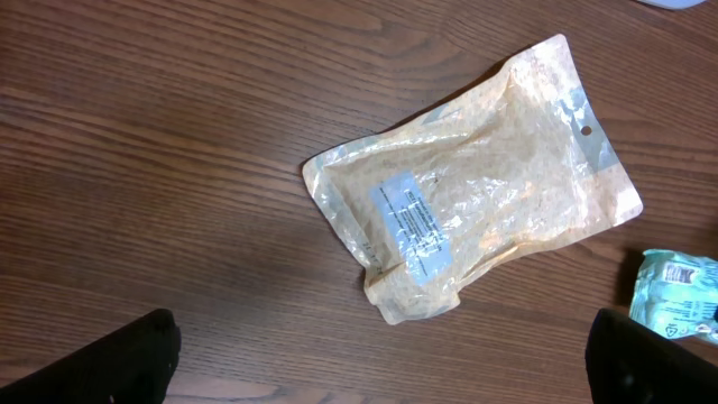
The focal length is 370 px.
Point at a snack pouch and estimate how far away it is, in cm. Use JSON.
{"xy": [465, 191], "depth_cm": 26.1}
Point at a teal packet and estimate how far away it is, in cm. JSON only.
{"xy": [674, 304], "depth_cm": 31.0}
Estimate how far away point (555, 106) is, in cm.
28.6
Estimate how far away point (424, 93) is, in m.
0.282
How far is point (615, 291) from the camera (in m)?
0.334
